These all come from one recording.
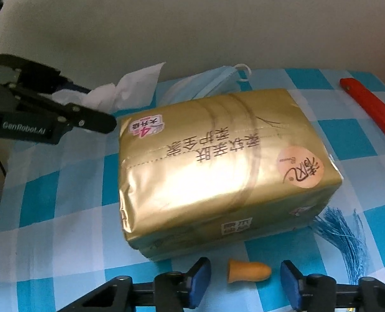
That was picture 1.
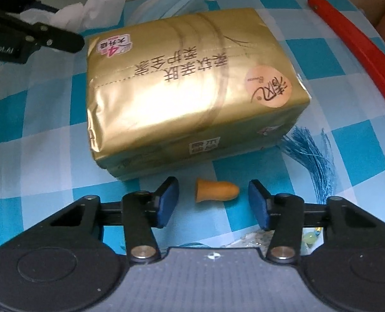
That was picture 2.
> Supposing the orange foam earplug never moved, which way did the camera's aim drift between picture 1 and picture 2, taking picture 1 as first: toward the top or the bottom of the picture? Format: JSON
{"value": "the bottom"}
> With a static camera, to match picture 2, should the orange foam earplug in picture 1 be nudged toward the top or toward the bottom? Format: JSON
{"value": "toward the top"}
